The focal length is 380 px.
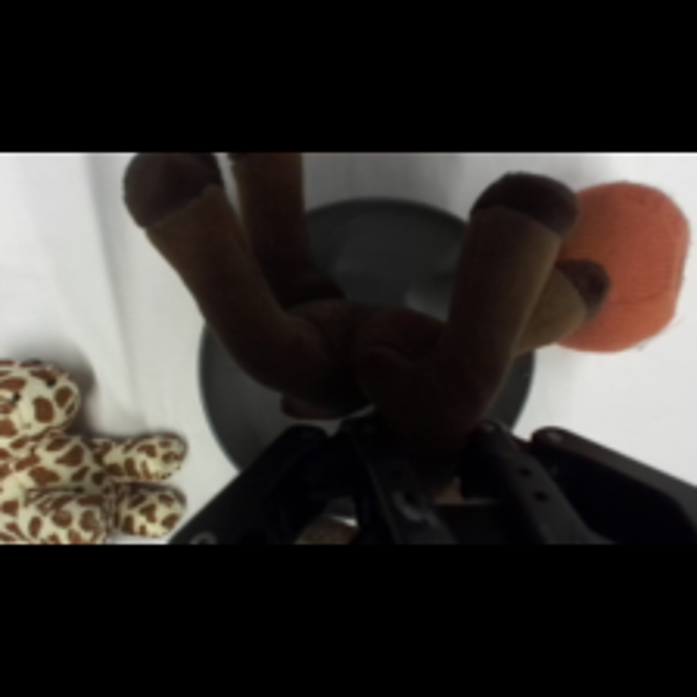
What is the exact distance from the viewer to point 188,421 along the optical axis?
0.255m

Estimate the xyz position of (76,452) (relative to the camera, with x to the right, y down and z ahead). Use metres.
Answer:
(-0.162, 0.059, 0.223)

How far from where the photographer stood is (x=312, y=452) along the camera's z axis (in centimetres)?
10.9

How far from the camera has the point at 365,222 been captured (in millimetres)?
190

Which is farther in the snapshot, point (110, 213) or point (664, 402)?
point (664, 402)

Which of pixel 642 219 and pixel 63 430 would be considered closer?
pixel 642 219

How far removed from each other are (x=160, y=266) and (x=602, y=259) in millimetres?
242

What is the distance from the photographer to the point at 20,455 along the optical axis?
0.204 m

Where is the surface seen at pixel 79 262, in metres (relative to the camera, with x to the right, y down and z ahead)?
(-0.156, -0.052, 0.218)

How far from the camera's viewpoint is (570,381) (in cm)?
28.3

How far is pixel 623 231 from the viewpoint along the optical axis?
0.188 meters

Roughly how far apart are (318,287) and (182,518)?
216 mm

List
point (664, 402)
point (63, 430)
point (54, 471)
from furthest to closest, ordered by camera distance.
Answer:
point (664, 402) > point (63, 430) > point (54, 471)

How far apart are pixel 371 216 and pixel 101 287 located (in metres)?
0.165

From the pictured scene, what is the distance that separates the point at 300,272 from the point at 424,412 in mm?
72

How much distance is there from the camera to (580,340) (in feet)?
0.690

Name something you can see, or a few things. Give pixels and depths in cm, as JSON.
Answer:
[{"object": "table", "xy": [79, 266], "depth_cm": 21.8}, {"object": "giraffe", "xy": [70, 452], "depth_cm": 22.0}, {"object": "orange-red ball", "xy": [639, 266], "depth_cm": 18.7}, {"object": "bowl", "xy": [356, 266], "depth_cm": 19.6}]

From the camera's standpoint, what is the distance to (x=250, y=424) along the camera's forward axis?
21.5 centimetres
